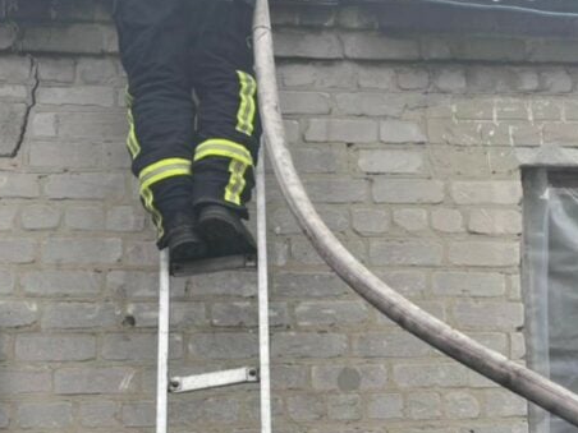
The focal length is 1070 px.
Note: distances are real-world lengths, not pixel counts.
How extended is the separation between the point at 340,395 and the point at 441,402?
0.36 metres

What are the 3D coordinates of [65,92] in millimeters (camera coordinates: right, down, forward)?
(-811, -453, 3993)

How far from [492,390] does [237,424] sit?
0.92 meters

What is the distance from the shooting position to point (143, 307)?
150 inches

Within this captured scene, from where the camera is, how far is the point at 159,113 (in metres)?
3.29

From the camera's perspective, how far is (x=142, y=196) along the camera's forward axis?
328 centimetres

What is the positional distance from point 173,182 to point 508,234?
4.59 feet

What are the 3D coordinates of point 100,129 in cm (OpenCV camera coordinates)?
(-68, -32, 396)

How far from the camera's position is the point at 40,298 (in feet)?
12.5

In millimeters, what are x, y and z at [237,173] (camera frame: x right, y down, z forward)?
(-152, -129, 3213)

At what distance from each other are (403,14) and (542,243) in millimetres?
1022

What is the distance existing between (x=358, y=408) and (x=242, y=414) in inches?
16.0

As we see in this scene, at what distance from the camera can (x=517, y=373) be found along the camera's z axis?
93.4 inches

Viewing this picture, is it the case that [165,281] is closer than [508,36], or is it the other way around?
[165,281]

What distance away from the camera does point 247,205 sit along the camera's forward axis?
3.34m

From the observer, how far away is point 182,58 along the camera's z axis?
339 cm

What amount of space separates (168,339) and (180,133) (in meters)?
0.73

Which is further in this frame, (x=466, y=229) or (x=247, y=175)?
(x=466, y=229)

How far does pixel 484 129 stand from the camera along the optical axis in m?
4.05

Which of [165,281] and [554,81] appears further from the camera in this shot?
[554,81]

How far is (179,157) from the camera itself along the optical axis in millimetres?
3214
